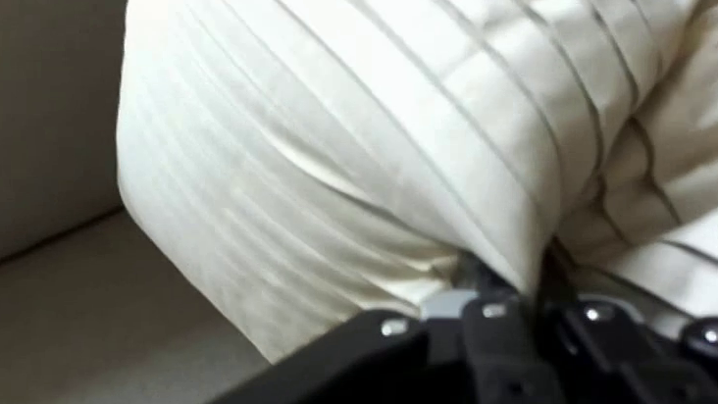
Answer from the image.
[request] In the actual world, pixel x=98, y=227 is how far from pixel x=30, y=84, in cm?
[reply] About 14.1 cm
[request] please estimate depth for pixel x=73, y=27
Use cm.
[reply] About 38.3 cm
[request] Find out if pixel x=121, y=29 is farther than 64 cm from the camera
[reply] No
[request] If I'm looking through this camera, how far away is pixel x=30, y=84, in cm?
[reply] About 40.1 cm
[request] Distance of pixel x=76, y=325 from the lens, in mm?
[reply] About 483 mm
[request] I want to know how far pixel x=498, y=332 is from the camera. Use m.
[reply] About 0.119 m
